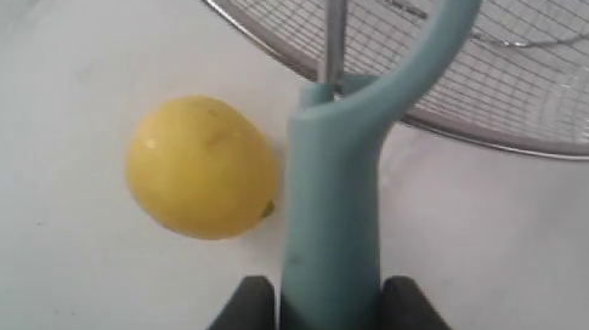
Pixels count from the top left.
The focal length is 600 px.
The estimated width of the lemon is 63 millimeters.
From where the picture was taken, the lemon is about 235 millimeters away.
